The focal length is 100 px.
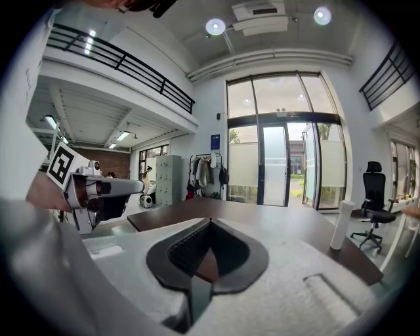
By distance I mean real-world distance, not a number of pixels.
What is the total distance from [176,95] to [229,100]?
171.8cm

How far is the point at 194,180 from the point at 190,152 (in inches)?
41.81

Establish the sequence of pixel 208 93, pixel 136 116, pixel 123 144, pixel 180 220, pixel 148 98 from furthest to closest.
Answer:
pixel 123 144, pixel 208 93, pixel 136 116, pixel 148 98, pixel 180 220

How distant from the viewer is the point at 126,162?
5.133m

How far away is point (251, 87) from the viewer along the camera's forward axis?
99.96 inches

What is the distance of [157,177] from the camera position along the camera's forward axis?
3115 millimetres

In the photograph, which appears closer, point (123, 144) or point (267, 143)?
point (267, 143)

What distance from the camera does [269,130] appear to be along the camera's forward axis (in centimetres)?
236.4

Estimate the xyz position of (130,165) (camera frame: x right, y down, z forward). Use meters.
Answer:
(-5.203, -0.297, 5.363)

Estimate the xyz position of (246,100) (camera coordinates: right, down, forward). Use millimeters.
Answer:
(1090, -2167, 2639)

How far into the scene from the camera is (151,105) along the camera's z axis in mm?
1672

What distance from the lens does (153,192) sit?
326.5 centimetres

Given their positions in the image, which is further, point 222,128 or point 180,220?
point 222,128

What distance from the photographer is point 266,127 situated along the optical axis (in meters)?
2.397

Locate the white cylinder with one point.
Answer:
(342, 224)

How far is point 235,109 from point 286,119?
5.053 ft

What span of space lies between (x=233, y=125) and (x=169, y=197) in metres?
2.935

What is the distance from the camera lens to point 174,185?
9.816 ft
